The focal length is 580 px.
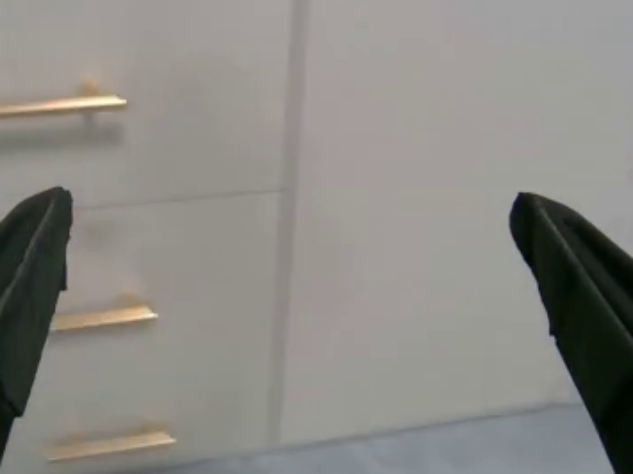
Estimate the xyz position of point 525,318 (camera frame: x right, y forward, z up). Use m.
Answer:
(0.290, 0.862, -0.113)

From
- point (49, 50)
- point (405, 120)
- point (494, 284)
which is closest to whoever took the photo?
point (49, 50)

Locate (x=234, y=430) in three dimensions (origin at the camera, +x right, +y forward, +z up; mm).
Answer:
(-120, 845, -279)

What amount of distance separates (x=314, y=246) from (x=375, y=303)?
149 millimetres

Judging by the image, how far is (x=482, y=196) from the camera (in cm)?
70.3

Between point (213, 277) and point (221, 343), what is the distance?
111mm

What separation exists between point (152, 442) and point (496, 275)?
0.506 meters

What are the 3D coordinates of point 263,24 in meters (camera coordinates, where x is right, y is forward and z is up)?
(-0.045, 0.473, 0.175)

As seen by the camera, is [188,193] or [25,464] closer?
[188,193]

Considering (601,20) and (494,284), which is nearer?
(601,20)

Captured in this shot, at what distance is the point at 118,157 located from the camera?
0.508 meters

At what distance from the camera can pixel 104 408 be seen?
0.731m

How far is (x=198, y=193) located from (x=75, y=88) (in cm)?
15.7

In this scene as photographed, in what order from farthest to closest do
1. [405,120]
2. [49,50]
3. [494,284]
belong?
[494,284], [405,120], [49,50]

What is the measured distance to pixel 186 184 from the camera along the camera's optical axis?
21.75 inches

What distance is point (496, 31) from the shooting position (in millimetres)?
552

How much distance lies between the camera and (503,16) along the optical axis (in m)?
0.544

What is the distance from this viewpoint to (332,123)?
1.854 feet

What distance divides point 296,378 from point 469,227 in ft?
1.003

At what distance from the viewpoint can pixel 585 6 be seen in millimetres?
564

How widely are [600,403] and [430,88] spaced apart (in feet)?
1.650

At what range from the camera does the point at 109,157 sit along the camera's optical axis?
1.655ft

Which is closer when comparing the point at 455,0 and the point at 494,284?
the point at 455,0
